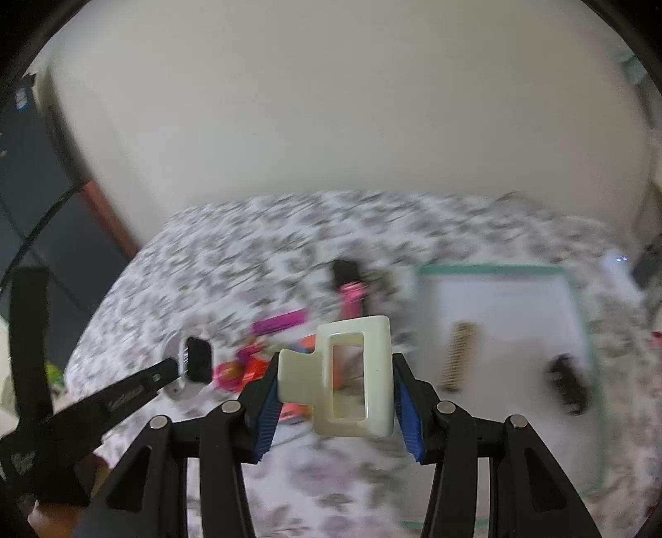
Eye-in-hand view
Calculate the distance from the point at (x=360, y=496) to the point at (x=285, y=432). Use centimeters. Format: JSON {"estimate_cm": 11.0}
What's the z-distance of the point at (x=450, y=300) from the camera? Use centimeters. Format: JSON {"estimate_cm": 30.4}
With the point at (x=500, y=258) as zero, what's the depth of the point at (x=440, y=214)? Use centimeters. Format: JSON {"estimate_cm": 8.6}
What's the distance to the point at (x=298, y=212) from the camera position? Use centimeters. Format: JSON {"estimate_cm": 51.6}
Tell me the distance between the camera and the point at (x=173, y=248). Use centimeters. Format: JSON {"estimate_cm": 57.4}
